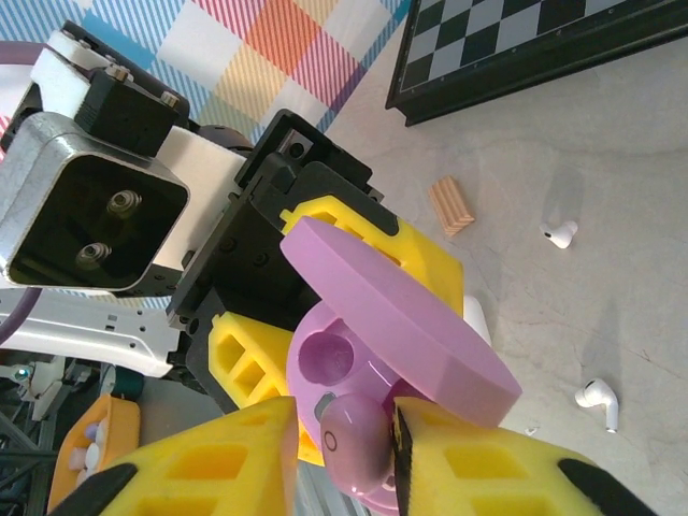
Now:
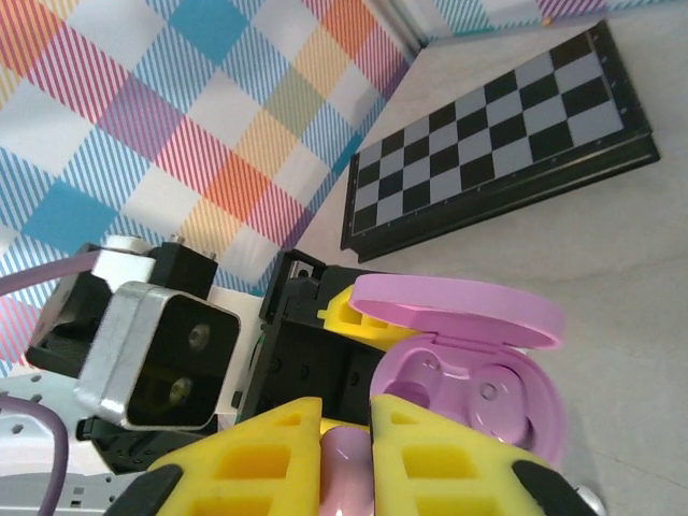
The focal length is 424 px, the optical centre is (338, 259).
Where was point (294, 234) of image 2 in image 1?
[344, 94]
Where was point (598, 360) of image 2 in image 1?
[658, 252]
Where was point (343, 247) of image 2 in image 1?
[388, 106]
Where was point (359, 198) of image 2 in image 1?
[414, 47]
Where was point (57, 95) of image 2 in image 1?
out of view
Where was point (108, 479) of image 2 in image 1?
[139, 313]
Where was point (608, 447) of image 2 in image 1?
[642, 346]
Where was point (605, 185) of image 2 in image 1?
out of view
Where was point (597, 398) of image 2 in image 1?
[644, 293]
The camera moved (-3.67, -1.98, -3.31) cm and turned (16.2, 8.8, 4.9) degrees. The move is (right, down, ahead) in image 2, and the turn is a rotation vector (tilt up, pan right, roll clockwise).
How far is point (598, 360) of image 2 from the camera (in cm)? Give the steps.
Same point in image 1: (658, 252)
Lens distortion: small
Without the rotation = (658, 252) rotated by (-16.2, -8.8, -4.9) degrees = (575, 346)
Parallax in x = 575 - 598 = -23 px
Pixels from centre = 575 - 338 = 237 px
Depth = (focal length · move right - pixels from centre · move ahead) / parallax = (424 · (-3.67) - 237 · (-3.31)) / (-23) = (-1556.08 - (-784.47)) / (-23) = -771.61 / (-23) = 33.5 cm
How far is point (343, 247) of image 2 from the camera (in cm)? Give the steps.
Same point in image 1: (388, 106)
Lens distortion: small
Without the rotation = (388, 106) rotated by (-16.2, -8.8, -4.9) degrees = (314, 232)
Parallax in x = 314 - 343 = -29 px
Pixels from centre = 314 - 338 = -24 px
Depth = (focal length · move right - pixels from centre · move ahead) / parallax = (424 · (-3.67) - (-24) · (-3.31)) / (-29) = (-1556.08 - 79.44) / (-29) = -1635.52 / (-29) = 56.4 cm
